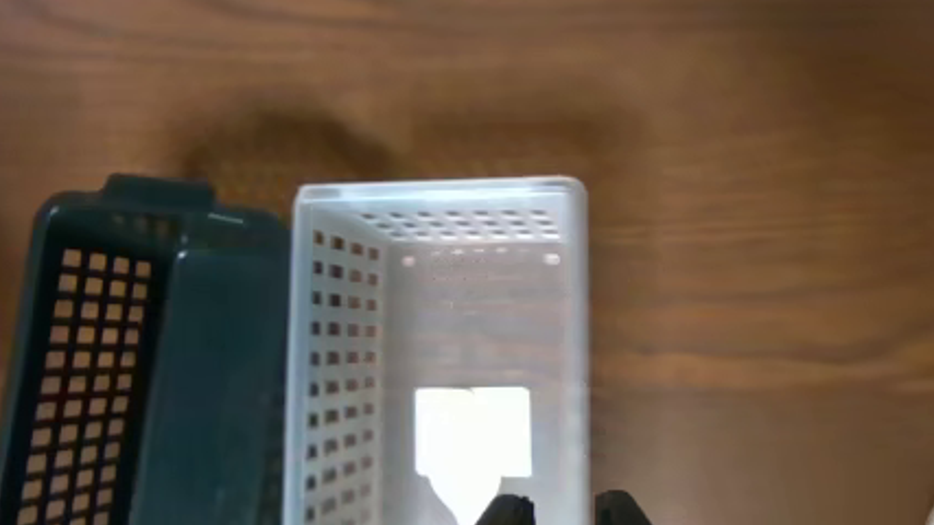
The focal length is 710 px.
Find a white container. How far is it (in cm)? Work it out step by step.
Location: (438, 267)
Endpoints: (287, 430), (587, 430)
Span in pixels = 587 - 287 = 300 px
Actual span ≈ 14.6 cm
Depth = focal length * actual span / span in pixels = 710 * 14.6 / 300 = 34.6 cm
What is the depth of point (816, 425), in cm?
35.4
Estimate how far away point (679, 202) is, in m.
0.373
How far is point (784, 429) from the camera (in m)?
0.355
